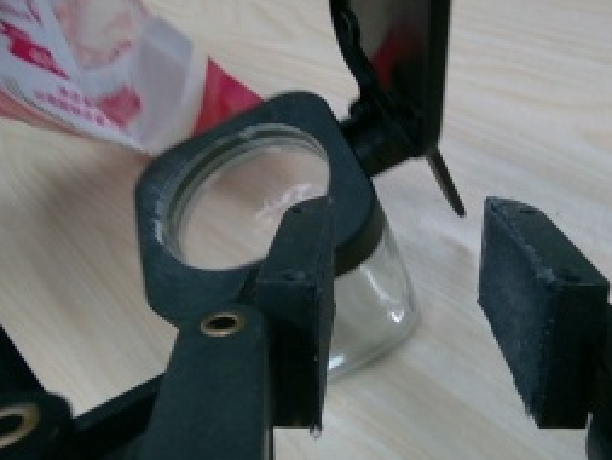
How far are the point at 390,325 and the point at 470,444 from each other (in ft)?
0.173

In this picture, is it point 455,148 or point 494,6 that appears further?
point 494,6

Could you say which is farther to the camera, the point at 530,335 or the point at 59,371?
the point at 59,371

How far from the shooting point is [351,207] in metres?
0.150

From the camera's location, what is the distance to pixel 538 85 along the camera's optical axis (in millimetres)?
255

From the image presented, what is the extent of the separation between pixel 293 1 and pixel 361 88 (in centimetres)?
24.1

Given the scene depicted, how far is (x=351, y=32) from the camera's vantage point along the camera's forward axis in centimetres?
16.0

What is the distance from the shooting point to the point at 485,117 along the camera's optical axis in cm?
25.6

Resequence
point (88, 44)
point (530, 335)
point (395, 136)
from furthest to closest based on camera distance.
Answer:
point (88, 44), point (395, 136), point (530, 335)

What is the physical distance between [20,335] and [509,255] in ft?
0.870

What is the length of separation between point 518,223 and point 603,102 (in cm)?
19.0

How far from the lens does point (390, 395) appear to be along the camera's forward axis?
200 millimetres

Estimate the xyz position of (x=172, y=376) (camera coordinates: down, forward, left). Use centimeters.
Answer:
(1.7, 6.4, 1.5)

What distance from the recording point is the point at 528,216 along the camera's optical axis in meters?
0.093

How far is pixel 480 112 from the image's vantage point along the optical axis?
25.9cm

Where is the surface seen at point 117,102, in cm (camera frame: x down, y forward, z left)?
(-5.3, 22.3, 7.7)

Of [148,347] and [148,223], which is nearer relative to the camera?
[148,223]

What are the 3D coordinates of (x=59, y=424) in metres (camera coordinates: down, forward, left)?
(0.021, 0.060, 0.026)

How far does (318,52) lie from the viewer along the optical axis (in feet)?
1.078

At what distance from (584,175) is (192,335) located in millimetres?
206

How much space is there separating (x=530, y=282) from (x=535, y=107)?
20.0cm

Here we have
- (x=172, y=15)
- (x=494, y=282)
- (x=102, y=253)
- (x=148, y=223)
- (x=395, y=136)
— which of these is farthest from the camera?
(x=172, y=15)

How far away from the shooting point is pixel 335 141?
6.54 inches
